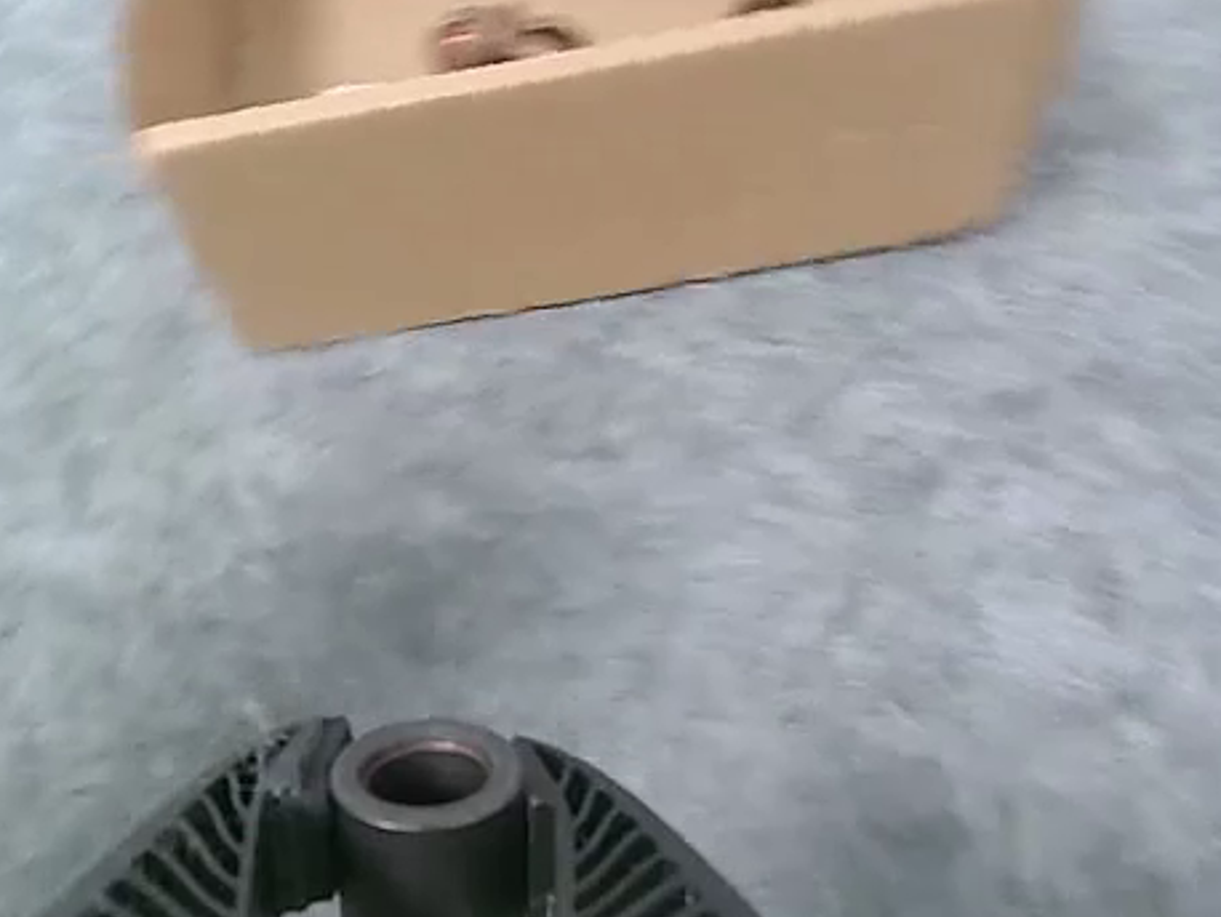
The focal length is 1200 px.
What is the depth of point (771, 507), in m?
0.258
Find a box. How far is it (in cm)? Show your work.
Position in the image: (355, 190)
Edges: (137, 135), (1035, 135)
Size in pixels = 1035 - 137 = 898 px
True size ≈ 18.7 cm
Distance from the camera = focal length · true size / size in pixels = 1200 · 18.7 / 898 = 25.0 cm
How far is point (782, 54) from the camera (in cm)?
23.8
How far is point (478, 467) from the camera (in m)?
0.274
